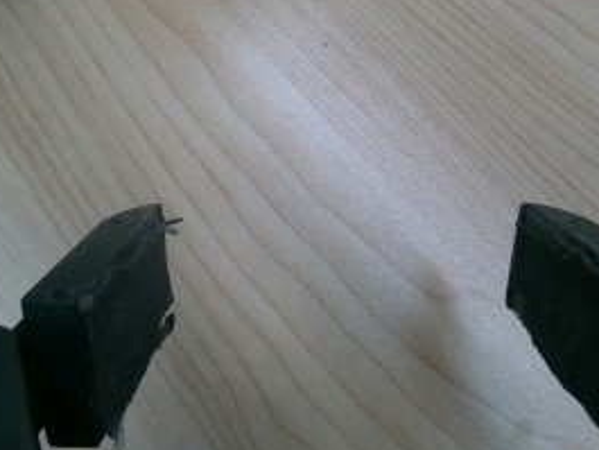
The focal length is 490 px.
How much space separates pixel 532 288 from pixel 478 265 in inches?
2.04

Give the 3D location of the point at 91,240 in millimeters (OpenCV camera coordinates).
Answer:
(-35, 3, 82)

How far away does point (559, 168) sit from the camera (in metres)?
0.148

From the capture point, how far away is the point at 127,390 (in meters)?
0.080

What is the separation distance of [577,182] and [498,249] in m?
0.033

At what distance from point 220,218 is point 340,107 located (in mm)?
52

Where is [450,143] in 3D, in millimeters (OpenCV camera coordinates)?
(47, -25, 151)

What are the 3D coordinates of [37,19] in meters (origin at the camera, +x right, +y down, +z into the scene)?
(-0.093, -0.073, 0.170)

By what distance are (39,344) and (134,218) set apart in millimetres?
30

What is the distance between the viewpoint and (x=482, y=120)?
152 millimetres

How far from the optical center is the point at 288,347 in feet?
0.460

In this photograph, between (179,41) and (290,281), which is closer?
(290,281)

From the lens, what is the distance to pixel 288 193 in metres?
0.151

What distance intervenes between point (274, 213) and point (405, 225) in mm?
39

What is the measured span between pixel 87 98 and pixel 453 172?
0.121m

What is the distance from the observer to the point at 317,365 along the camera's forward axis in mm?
139

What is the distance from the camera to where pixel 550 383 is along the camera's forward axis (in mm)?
134

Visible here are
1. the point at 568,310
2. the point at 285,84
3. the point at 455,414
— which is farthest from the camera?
the point at 285,84

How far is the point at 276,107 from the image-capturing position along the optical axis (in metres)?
0.158

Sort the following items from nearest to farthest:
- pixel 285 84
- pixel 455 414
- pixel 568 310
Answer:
pixel 568 310 < pixel 455 414 < pixel 285 84

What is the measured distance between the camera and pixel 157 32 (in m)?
0.166

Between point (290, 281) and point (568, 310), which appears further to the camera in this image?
point (290, 281)

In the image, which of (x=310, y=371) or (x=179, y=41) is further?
(x=179, y=41)
